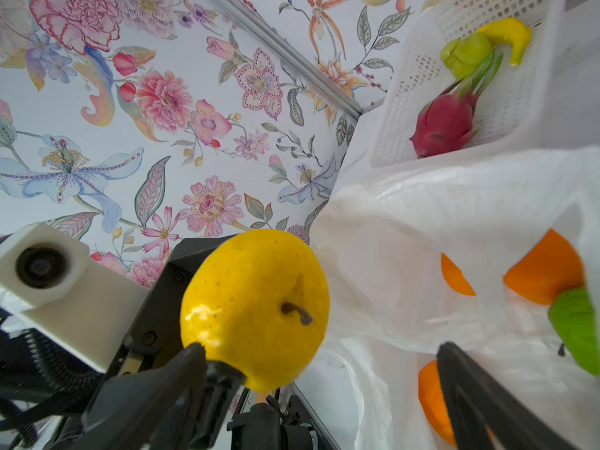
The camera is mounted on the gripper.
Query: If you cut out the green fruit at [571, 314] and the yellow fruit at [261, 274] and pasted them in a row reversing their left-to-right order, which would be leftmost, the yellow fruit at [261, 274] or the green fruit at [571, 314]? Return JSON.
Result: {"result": "the green fruit"}
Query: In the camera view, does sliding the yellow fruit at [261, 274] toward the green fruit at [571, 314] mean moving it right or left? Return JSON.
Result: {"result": "right"}
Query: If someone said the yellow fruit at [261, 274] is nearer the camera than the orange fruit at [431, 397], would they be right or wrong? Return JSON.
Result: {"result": "right"}
